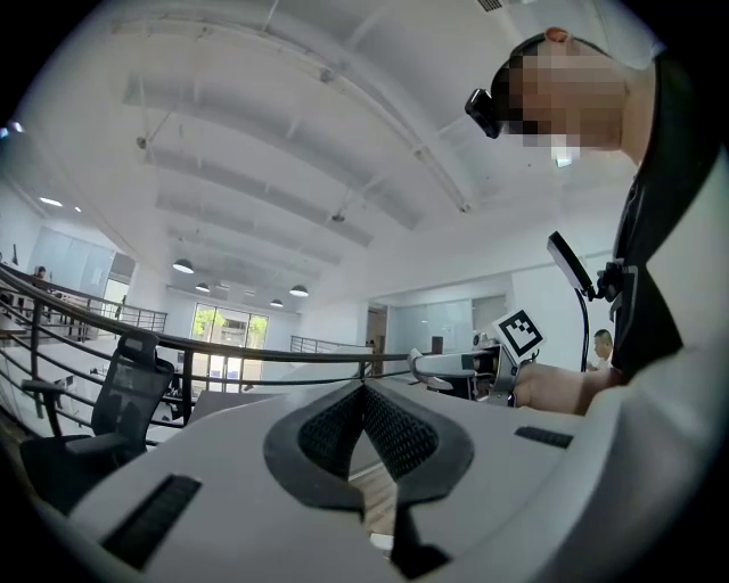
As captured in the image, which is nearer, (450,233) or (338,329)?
(450,233)

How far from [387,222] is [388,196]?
788mm

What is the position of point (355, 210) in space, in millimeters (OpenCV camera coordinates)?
(-202, -1693, 3351)

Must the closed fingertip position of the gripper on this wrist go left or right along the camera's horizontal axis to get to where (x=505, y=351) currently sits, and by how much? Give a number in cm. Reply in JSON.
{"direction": "right", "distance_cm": 16.7}

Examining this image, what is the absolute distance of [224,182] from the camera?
7.939 feet

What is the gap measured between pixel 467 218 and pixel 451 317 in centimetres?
270.3

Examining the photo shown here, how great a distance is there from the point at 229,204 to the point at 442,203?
4590 mm

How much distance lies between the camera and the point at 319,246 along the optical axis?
476.9 cm

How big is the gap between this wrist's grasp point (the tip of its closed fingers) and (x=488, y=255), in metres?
2.992

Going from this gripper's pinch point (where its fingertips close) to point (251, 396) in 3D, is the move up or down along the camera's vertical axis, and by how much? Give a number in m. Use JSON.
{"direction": "down", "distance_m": 0.579}

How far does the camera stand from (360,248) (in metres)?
4.729

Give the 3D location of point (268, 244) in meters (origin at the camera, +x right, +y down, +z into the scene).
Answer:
(-2.814, -1.379, 4.495)

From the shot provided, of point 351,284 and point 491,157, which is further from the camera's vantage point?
point 351,284

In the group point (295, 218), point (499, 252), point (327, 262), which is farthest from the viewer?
point (327, 262)

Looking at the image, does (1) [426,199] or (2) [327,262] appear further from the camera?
(2) [327,262]

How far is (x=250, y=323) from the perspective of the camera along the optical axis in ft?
19.996

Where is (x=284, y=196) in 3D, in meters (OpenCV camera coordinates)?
(-1.692, -1.987, 3.114)

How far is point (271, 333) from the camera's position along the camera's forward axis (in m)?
6.378

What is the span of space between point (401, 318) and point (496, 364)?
5493 mm

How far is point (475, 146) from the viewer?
5.294 feet

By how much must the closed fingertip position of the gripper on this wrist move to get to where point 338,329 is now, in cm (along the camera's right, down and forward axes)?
(-83.0, 110.8, 505.4)

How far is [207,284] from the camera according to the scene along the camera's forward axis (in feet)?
16.626

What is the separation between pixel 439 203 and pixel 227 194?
4368 millimetres

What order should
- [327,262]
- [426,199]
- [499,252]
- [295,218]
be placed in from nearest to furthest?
1. [499,252]
2. [426,199]
3. [295,218]
4. [327,262]

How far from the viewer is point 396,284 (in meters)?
3.548

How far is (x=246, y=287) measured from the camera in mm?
5923

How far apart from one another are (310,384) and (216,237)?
17.636 feet
